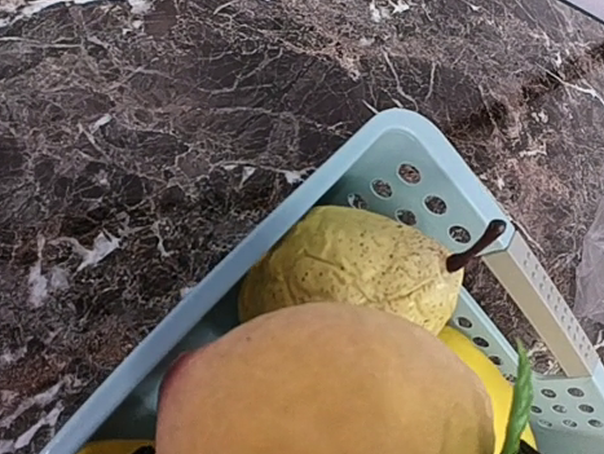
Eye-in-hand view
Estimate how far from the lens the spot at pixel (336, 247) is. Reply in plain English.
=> The spot at pixel (336, 247) has a depth from the camera of 0.132m.
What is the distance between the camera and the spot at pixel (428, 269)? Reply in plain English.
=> The estimated depth of the spot at pixel (428, 269) from the camera is 0.125m.
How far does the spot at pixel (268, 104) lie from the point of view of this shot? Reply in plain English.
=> Relative to the camera, the spot at pixel (268, 104) sits at a depth of 0.215m.
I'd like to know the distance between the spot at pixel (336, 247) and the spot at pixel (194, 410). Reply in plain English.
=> In the real scene, the spot at pixel (336, 247) and the spot at pixel (194, 410) are separated by 0.070m, point to point.
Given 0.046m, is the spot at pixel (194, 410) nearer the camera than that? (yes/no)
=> no
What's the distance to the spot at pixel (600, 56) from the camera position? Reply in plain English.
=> The distance between the lens and the spot at pixel (600, 56) is 0.455m.
